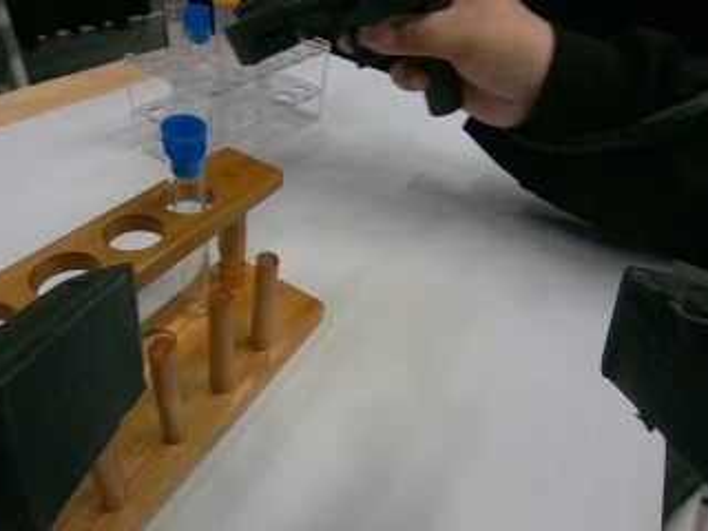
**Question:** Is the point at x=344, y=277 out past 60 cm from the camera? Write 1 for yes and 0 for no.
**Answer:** 0

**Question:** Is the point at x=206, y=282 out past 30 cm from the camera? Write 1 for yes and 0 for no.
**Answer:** 0

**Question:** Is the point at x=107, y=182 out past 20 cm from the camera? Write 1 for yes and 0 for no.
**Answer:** 1

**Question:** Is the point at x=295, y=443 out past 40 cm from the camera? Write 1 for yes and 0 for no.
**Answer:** 0

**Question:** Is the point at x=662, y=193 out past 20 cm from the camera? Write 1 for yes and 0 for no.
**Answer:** 1

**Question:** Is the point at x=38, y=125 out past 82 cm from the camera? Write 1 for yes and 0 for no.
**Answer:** 0

